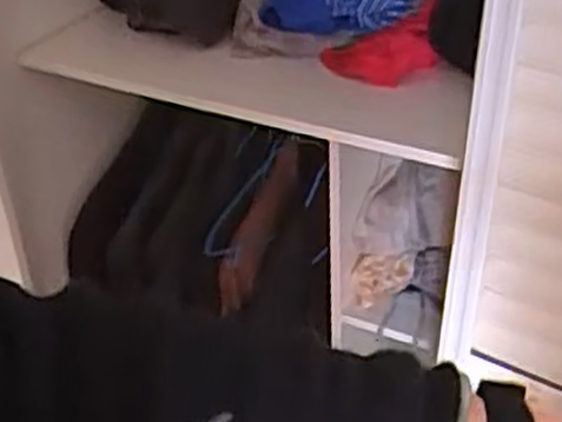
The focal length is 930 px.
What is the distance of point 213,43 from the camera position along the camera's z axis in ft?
3.933

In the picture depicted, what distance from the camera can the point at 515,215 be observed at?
35.54 inches

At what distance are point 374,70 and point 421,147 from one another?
7.57 inches

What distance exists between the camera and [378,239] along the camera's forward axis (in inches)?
53.15

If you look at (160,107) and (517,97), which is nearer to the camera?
(517,97)

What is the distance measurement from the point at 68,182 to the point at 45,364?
91.9cm

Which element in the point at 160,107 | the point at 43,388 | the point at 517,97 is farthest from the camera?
the point at 160,107

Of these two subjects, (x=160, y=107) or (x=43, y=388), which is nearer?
(x=43, y=388)

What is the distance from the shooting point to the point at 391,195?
1394 millimetres

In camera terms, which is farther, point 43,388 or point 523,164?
point 523,164

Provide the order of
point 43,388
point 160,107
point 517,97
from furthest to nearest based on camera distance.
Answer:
point 160,107, point 517,97, point 43,388

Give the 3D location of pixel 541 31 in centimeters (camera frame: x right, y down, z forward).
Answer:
(23.9, -16.4, 84.7)

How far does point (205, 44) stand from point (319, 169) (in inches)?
9.72

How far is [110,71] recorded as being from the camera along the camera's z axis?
3.697 ft

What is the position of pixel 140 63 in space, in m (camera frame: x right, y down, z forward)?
(-0.170, -0.179, 1.146)

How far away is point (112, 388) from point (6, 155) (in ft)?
3.131

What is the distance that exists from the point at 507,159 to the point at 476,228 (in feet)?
0.338

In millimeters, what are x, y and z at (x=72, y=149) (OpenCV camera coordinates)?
(-266, -78, 1202)

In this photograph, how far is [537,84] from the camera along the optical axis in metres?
0.853

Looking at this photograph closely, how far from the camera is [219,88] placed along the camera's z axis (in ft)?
3.610

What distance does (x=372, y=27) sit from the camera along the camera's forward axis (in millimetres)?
1136

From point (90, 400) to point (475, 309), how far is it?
69.5cm

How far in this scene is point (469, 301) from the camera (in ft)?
3.292
